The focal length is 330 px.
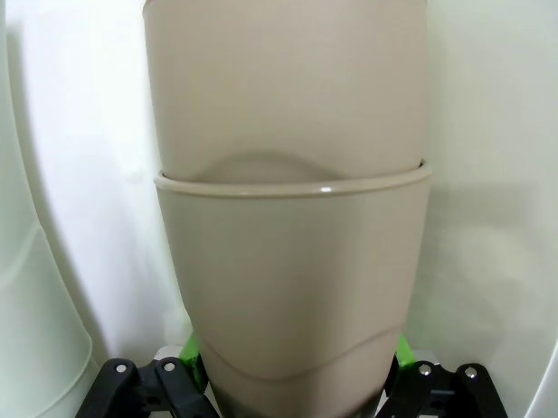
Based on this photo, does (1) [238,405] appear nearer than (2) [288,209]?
No

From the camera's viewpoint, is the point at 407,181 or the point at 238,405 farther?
the point at 238,405

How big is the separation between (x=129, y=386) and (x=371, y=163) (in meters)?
0.088

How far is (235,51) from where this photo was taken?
5.3cm

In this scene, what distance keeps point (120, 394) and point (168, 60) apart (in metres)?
0.088

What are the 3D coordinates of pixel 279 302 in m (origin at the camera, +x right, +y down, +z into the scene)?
(0.000, 0.019, 0.067)

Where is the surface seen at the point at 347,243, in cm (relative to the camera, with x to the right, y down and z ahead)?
(1.3, 0.7, 6.3)

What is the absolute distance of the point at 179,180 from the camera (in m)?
0.070

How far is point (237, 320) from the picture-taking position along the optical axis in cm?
7.2

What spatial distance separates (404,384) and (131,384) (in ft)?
0.264

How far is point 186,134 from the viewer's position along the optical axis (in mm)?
64

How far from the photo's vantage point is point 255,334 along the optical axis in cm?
7.1

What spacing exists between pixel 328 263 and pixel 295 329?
0.058ft

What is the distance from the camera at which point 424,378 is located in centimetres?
8.4

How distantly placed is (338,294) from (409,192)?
0.026 metres

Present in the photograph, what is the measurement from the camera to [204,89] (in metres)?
0.058

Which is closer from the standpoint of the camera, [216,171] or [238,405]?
[216,171]

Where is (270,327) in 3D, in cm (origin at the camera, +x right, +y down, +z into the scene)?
(-0.2, 2.6, 6.9)

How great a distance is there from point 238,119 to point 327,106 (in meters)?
0.016

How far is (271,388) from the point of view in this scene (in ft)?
0.255

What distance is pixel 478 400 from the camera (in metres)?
0.068
